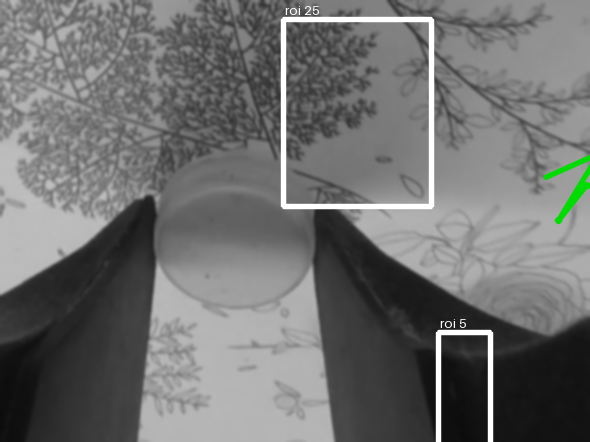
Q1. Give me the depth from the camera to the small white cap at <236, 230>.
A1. 13.8cm

